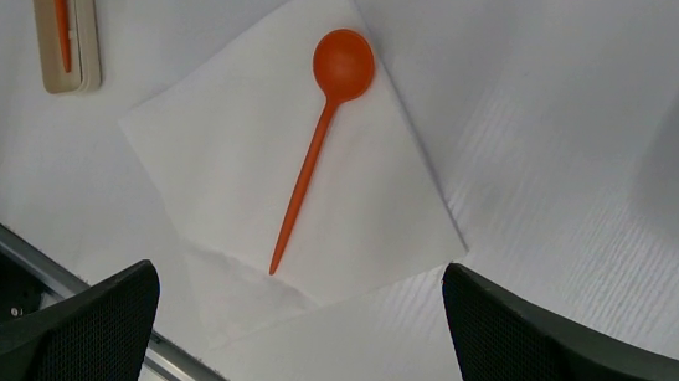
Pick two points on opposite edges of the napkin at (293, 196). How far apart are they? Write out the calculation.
True span: about 19.8 cm
Opposite edges: (227, 46), (339, 300)
Span in pixels = sqrt((339 - 227)^2 + (300 - 46)^2) = 278 px
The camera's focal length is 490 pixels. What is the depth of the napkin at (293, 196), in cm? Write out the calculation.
Distance = focal length * true span / span in pixels = 490 * 19.8 / 278 = 34.9 cm
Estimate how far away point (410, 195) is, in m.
0.31
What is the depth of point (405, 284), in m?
0.32
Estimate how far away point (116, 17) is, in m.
0.39
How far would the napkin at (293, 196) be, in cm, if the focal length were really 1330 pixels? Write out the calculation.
Distance = focal length * true span / span in pixels = 1330 * 19.8 / 278 = 94.7 cm
